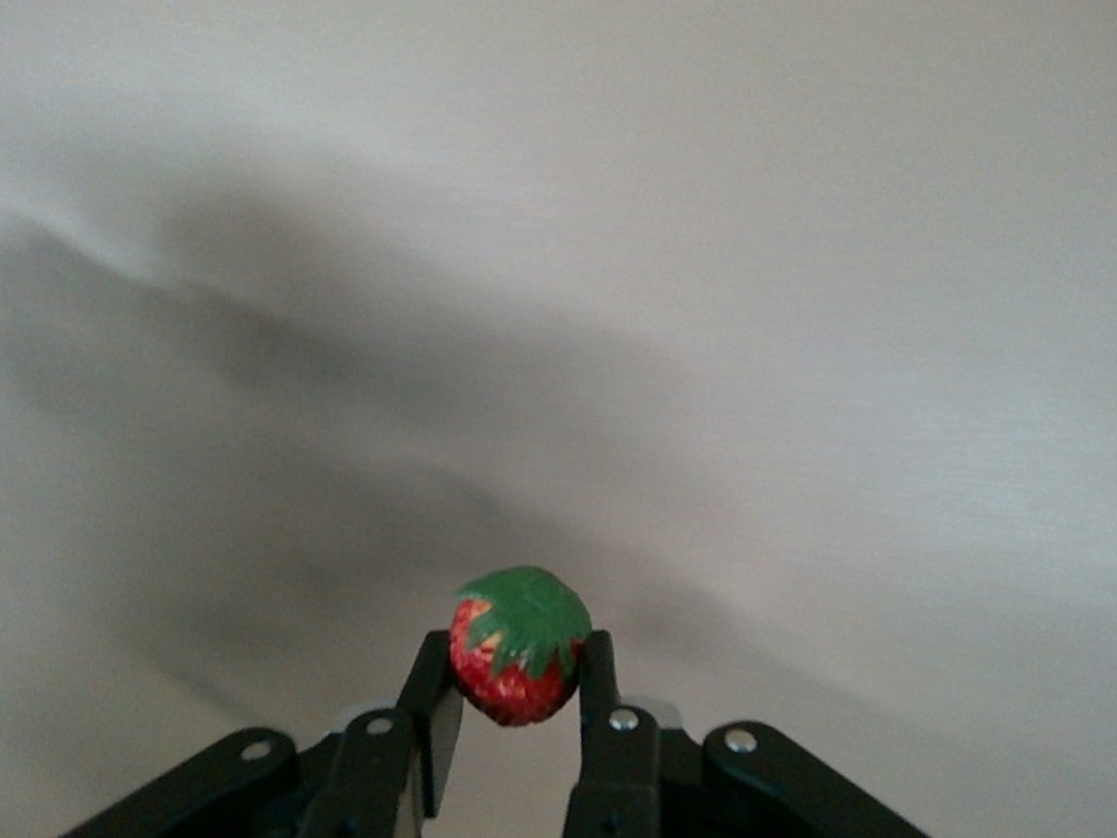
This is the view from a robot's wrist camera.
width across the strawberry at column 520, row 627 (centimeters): 2.8
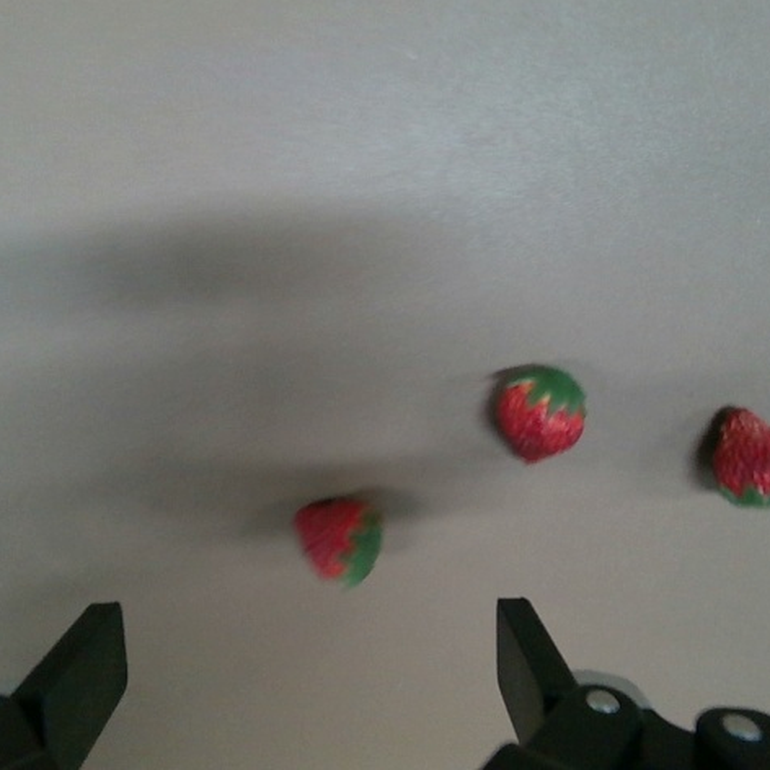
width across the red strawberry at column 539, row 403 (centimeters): 3.2
